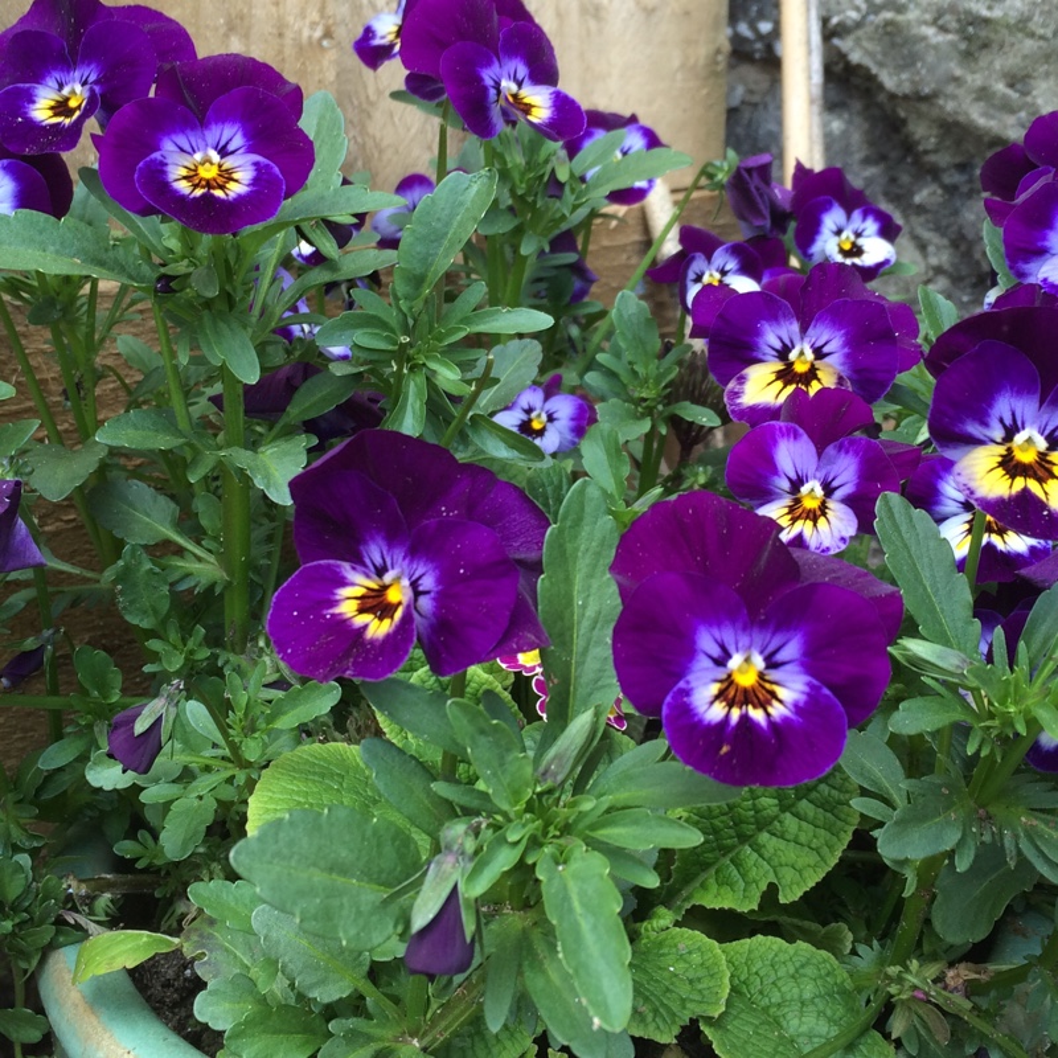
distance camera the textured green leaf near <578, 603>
approximately 238 mm
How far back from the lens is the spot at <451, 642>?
approximately 222 mm
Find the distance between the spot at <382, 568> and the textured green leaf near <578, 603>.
approximately 29 mm
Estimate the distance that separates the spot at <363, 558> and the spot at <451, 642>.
approximately 19 mm
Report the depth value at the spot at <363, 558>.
approximately 230 mm
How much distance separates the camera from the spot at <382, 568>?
approximately 230 mm
